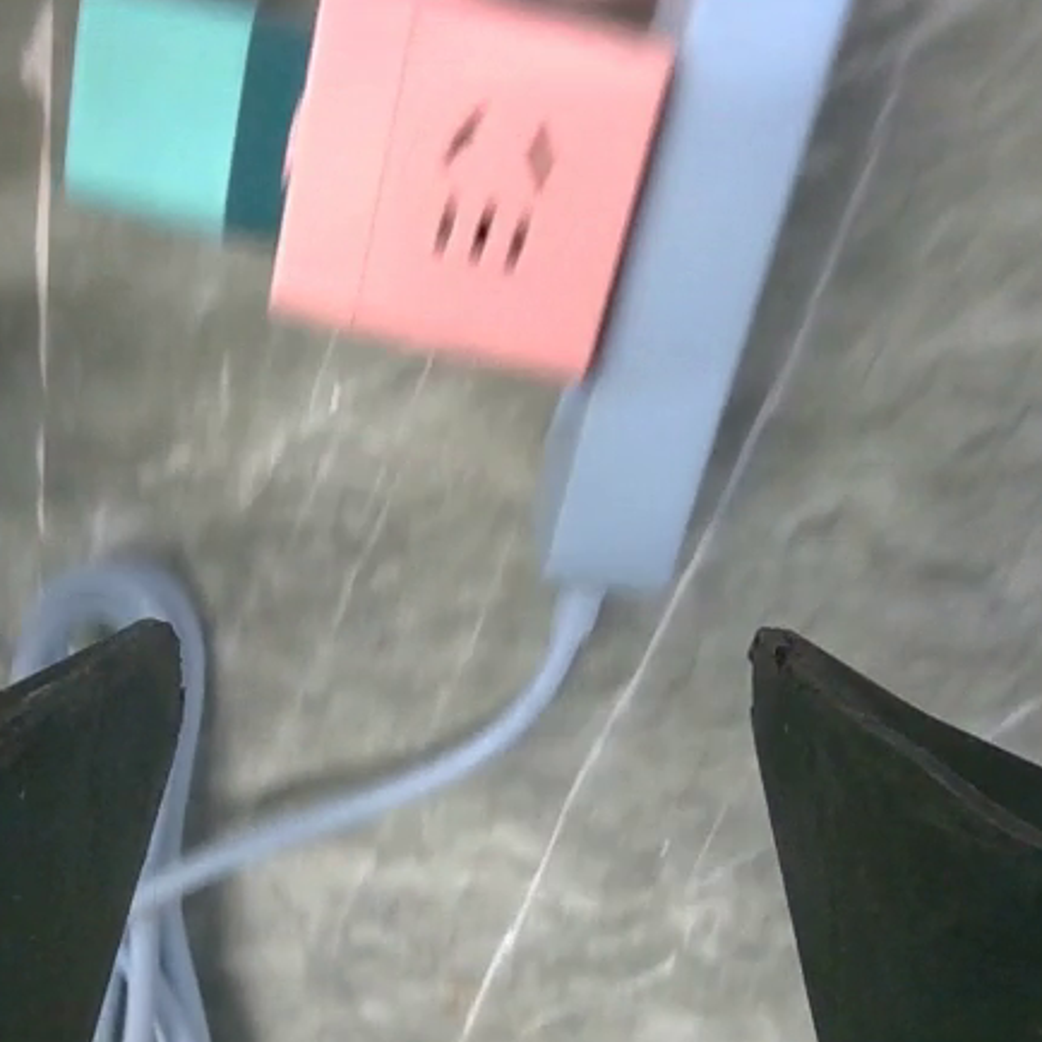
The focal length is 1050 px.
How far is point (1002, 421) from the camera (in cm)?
23.6
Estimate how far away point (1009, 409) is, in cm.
23.6
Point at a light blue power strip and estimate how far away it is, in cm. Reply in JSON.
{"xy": [762, 10], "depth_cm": 17.6}
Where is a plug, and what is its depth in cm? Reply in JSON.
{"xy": [478, 111], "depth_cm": 17.3}
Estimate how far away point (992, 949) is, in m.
0.074
